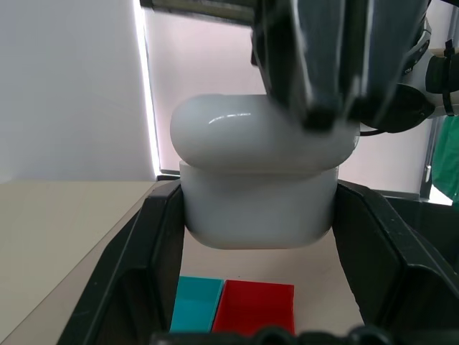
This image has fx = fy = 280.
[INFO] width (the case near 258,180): 5cm.
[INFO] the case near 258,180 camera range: 8cm.
